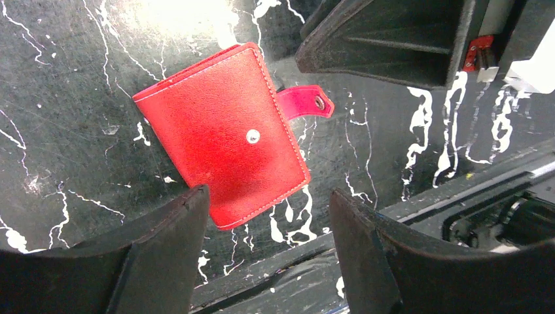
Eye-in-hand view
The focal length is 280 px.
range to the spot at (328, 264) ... 0.27 metres
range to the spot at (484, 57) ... 0.12 metres
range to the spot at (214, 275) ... 0.23 metres
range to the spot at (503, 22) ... 0.11 metres
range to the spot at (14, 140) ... 0.16 metres
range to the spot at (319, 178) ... 0.23 metres
